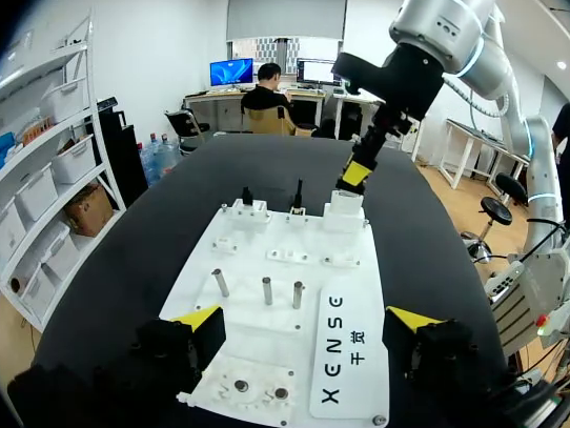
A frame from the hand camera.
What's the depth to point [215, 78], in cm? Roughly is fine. 262 centimeters, roughly.
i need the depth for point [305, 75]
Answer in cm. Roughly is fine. I'd estimate 253 centimeters.
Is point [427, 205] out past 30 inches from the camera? No
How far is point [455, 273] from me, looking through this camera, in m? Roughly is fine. 0.25 meters, roughly.
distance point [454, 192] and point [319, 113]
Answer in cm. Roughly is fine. That's roughly 190 centimeters.
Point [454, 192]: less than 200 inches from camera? Yes
